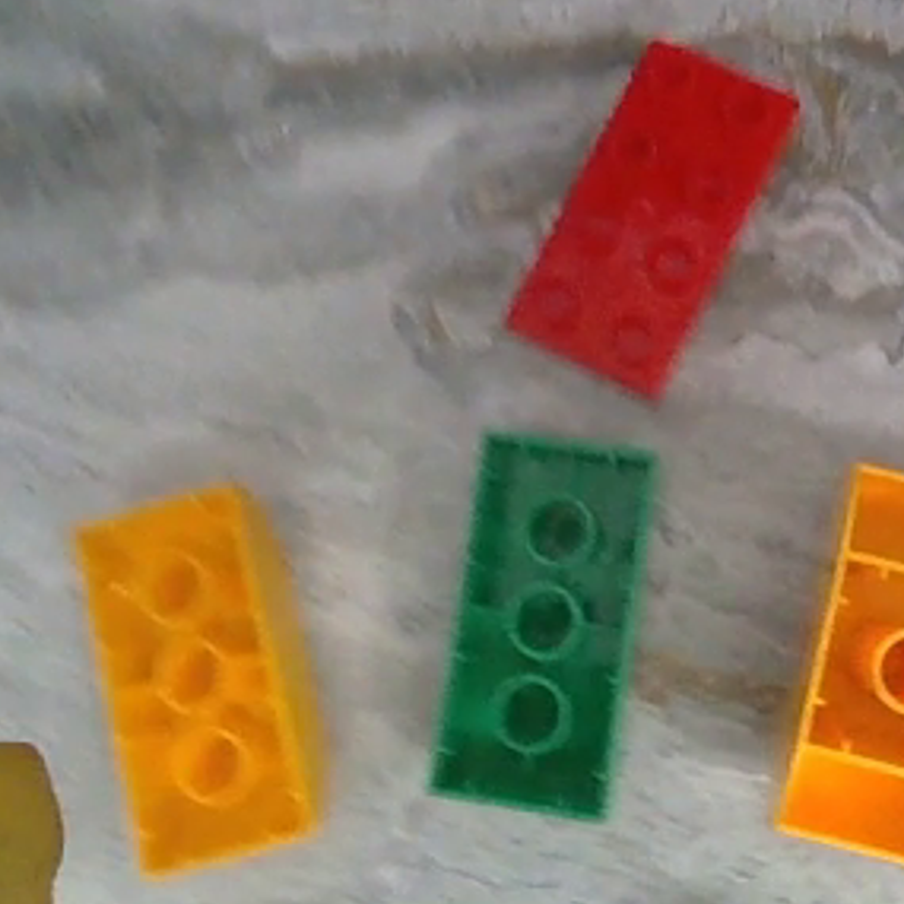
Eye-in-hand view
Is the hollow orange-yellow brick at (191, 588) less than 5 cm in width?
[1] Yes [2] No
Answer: 1
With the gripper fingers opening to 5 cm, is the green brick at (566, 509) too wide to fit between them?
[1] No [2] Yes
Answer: 1
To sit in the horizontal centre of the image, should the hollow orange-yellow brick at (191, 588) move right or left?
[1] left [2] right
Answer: 2
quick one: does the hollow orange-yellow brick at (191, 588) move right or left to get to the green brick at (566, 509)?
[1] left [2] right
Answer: 2
